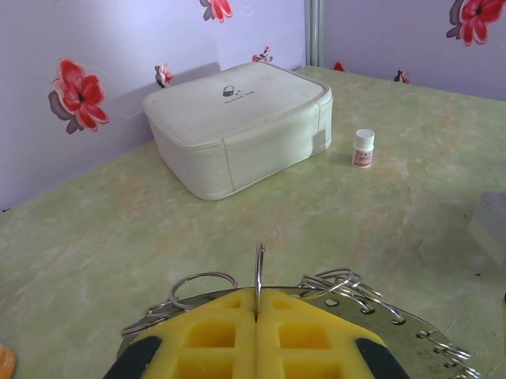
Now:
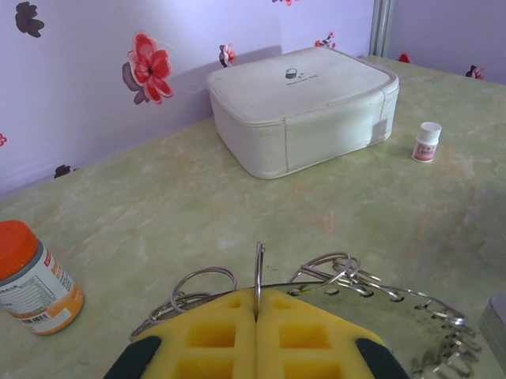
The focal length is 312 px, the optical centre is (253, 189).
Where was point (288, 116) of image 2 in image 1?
[227, 136]
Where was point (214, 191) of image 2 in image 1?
[160, 219]
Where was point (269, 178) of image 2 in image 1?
[216, 198]
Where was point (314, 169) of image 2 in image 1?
[260, 185]
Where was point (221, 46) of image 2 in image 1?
[157, 67]
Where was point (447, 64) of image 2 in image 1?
[377, 70]
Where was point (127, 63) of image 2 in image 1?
[54, 92]
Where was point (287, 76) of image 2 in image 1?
[224, 94]
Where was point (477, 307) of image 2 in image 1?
[421, 306]
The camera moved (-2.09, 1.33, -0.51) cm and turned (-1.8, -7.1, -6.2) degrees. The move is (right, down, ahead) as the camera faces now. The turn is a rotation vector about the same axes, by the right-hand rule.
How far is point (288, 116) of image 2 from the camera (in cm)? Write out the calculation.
In image 1: (227, 136)
Lens distortion: small
Without the rotation = (227, 136) rotated by (1.8, 7.1, 6.2) degrees = (272, 126)
Shift in x = 272 - 288 = -16 px
Pixels from centre = 272 - 253 = 19 px
Depth = (focal length · move right - pixels from centre · move ahead) / shift = (312 · (-2.09) - 19 · (-0.51)) / (-16) = (-652.08 - (-9.69)) / (-16) = -642.39 / (-16) = 40.1 cm
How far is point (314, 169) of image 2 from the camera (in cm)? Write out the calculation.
In image 1: (260, 185)
Lens distortion: small
Without the rotation = (260, 185) rotated by (1.8, 7.1, 6.2) degrees = (300, 178)
Shift in x = 300 - 314 = -14 px
Pixels from centre = 300 - 253 = 47 px
Depth = (focal length · move right - pixels from centre · move ahead) / shift = (312 · (-2.09) - 47 · (-0.51)) / (-14) = (-652.08 - (-23.97)) / (-14) = -628.11 / (-14) = 44.9 cm
